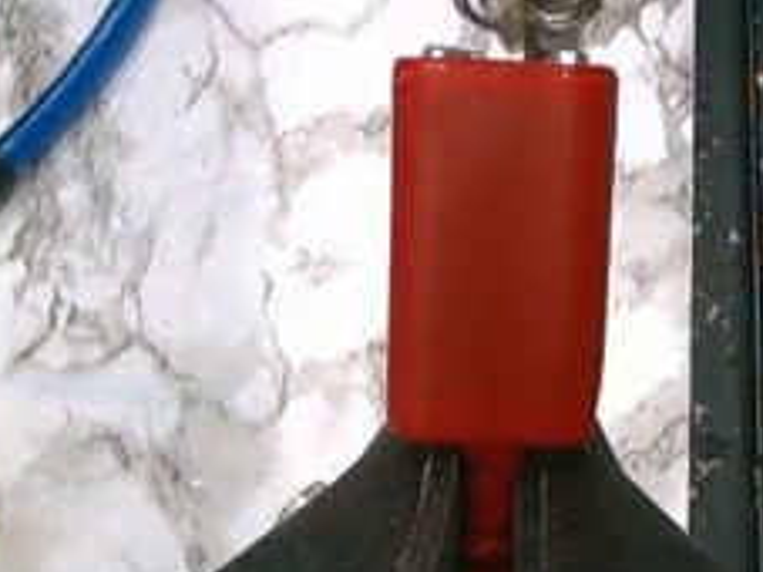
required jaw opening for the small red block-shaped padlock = 0.017 m
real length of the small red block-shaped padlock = 0.030 m
